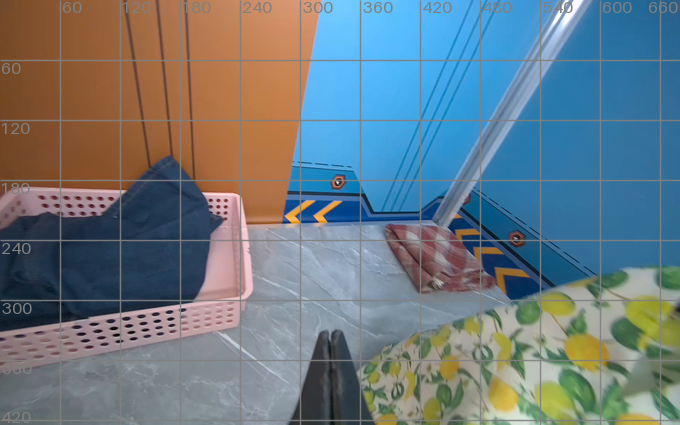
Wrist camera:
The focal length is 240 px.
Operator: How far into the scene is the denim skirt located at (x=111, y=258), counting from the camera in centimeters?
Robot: 35.6 centimeters, roughly.
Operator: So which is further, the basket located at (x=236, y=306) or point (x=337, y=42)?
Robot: Point (x=337, y=42) lies farther out.
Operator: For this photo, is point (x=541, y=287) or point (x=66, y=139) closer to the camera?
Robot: It's point (x=66, y=139).
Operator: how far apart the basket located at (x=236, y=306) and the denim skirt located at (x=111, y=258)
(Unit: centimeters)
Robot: The distance is about 20.1 centimeters.
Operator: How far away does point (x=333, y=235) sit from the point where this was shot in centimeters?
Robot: I'd say 63.4 centimeters.
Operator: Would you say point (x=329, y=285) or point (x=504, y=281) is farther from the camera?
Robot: I think point (x=504, y=281).
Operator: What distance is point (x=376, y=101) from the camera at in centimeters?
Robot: Roughly 55.0 centimeters from the viewpoint.
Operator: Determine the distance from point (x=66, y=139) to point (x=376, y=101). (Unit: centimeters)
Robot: About 57.3 centimeters, straight-line.
